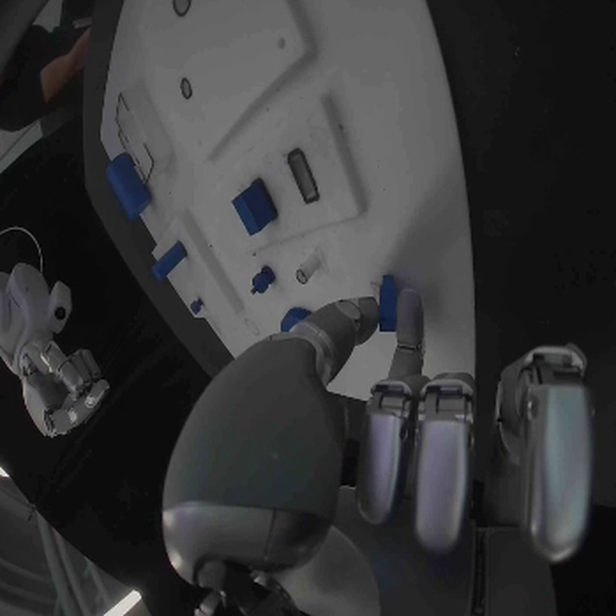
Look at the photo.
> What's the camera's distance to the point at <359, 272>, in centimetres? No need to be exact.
~15 centimetres
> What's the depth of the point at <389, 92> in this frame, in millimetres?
~84 millimetres
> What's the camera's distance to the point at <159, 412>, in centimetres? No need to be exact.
~101 centimetres
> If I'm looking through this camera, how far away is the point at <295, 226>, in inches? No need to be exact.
~6 inches
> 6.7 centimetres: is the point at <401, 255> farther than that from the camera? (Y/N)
Y
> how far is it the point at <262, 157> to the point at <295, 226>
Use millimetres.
~39 millimetres
